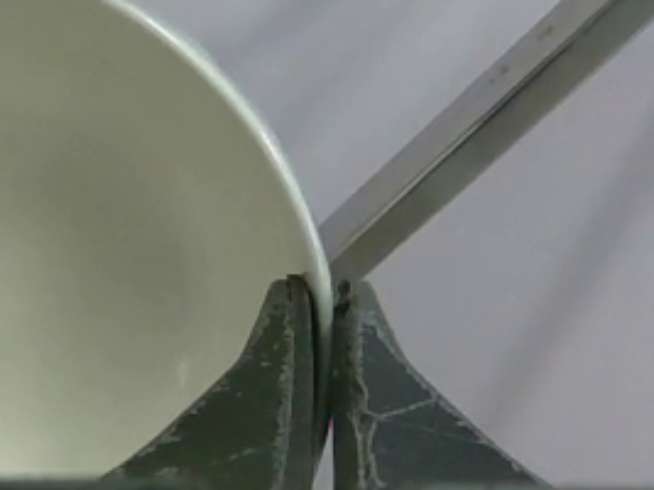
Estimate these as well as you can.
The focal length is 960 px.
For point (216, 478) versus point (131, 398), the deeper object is point (131, 398).
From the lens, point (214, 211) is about 159 millimetres away.
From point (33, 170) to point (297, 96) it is 124 millimetres.
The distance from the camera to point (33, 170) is 162 millimetres.
